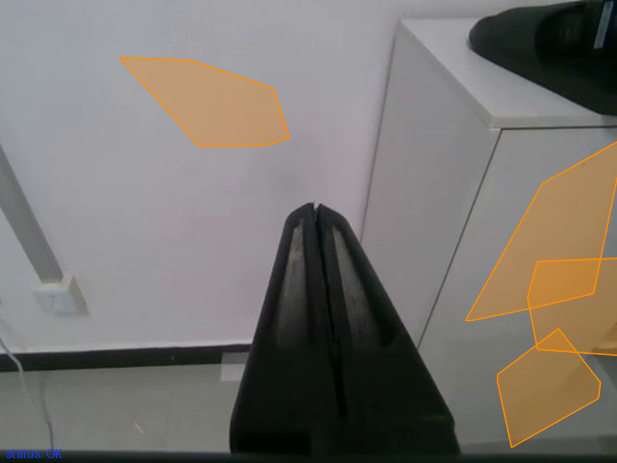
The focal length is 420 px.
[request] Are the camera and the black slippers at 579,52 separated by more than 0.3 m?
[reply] yep
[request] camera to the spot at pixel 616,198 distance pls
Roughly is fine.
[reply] 0.41 m
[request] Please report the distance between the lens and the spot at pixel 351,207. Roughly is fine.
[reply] 0.74 m
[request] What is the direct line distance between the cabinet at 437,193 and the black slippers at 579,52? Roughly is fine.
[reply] 0.18 m
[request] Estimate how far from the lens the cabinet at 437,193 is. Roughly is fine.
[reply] 0.46 m
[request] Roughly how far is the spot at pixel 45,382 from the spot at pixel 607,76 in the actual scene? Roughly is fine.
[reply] 1.14 m
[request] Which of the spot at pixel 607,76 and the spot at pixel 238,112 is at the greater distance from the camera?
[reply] the spot at pixel 238,112
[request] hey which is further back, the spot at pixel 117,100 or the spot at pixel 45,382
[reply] the spot at pixel 45,382
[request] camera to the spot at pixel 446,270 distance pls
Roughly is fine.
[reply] 0.44 m
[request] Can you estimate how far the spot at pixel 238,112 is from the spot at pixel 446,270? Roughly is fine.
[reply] 0.37 m
